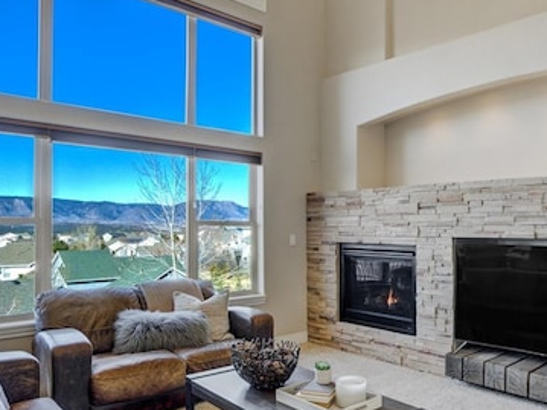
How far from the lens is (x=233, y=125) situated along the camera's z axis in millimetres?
5234

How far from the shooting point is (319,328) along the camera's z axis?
539 centimetres

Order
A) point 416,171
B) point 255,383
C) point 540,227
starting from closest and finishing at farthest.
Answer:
1. point 255,383
2. point 540,227
3. point 416,171

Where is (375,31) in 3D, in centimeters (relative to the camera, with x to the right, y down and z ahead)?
(116, -194, 531)

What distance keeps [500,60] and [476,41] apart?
1.08 ft

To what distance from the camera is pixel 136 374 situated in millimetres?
3292

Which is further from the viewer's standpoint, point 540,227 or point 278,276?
point 278,276

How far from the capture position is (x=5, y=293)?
3.91 metres

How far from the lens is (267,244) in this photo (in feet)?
17.3

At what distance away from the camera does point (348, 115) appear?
5.40 m

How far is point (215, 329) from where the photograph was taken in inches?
157

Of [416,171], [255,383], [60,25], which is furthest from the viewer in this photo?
[416,171]

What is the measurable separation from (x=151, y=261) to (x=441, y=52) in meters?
3.42

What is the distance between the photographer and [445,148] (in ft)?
15.8

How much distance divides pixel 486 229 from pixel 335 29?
316 centimetres

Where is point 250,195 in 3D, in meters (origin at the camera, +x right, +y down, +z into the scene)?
(-0.23, -0.09, 5.32)

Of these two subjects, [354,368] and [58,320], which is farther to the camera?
[354,368]

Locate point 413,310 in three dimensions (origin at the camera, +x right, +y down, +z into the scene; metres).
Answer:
(1.38, 1.03, 4.47)

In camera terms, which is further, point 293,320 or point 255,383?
point 293,320

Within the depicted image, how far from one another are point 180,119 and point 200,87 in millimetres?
434

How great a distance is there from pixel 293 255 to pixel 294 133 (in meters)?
1.40

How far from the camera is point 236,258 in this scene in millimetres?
5187

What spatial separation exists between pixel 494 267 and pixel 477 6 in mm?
2550
